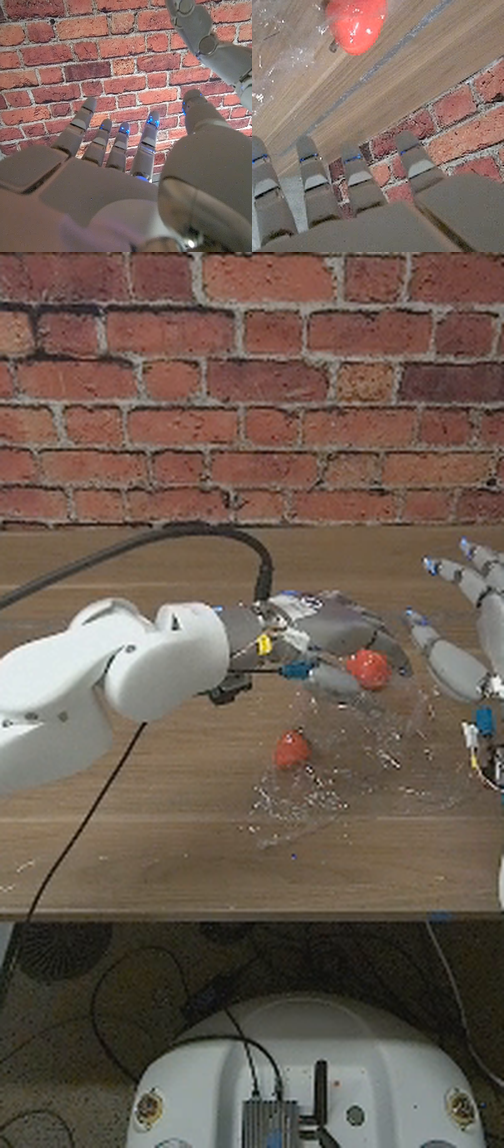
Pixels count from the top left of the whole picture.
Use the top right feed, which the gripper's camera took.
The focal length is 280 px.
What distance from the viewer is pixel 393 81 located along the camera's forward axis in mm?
530

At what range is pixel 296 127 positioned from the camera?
55.5 cm

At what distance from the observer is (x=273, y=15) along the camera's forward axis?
0.28 metres

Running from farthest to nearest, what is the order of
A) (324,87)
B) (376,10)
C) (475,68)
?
(475,68), (324,87), (376,10)

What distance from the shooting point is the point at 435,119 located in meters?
0.70

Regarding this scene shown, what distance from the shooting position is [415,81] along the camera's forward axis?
56.6 cm

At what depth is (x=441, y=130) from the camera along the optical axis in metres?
0.69

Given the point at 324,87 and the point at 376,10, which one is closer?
the point at 376,10

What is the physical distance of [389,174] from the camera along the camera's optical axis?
78.5 centimetres

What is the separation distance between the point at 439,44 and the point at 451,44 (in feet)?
0.09

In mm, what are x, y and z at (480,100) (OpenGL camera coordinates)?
(186, 42, -642)

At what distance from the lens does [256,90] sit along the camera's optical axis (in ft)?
1.24

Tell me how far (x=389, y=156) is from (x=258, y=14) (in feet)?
1.85

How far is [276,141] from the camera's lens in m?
0.58

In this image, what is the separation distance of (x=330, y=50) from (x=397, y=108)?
12.36 inches

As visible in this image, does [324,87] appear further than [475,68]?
No

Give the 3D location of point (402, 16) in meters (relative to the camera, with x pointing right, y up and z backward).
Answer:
(0.024, 0.119, -0.378)

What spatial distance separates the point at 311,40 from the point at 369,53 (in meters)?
0.10

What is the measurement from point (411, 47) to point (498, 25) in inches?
5.21

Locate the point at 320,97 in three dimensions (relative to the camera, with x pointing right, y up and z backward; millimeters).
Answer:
(-98, 45, -479)

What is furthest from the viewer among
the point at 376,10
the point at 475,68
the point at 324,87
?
the point at 475,68

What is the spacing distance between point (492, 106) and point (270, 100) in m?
0.42
